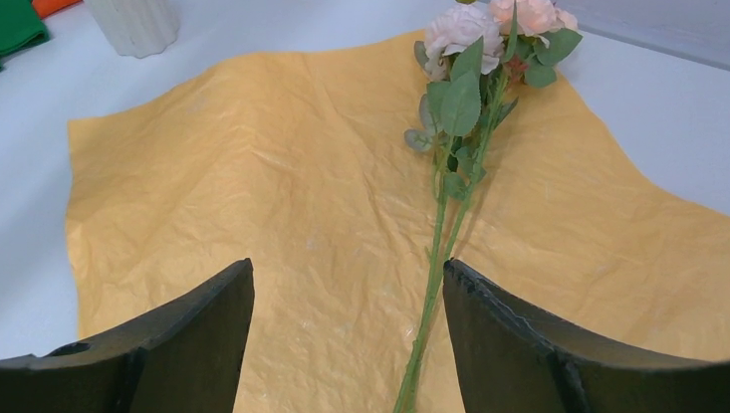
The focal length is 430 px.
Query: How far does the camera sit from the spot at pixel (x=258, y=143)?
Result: About 40.6 cm
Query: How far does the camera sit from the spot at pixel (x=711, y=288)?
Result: About 31.8 cm
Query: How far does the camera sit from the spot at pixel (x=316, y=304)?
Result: About 34.5 cm
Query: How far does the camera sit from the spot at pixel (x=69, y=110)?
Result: About 44.9 cm
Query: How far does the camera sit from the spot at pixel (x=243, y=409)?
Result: About 30.7 cm
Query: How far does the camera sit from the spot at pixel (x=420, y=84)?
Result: About 47.2 cm
